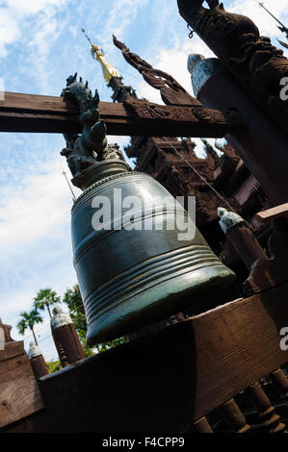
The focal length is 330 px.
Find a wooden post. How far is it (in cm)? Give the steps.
Location: (65, 338)
Edges: (56, 307), (72, 363)
Size in the image = sqrt((72 - 56)^2 + (363 - 307)^2) = 58 px
Physical size: about 60.8 cm
Distance = focal length * physical size / size in the image = 330 * 60.8 / 58 = 345.9 cm
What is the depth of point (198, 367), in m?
1.812
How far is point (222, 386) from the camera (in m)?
1.817
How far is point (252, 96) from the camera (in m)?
2.558
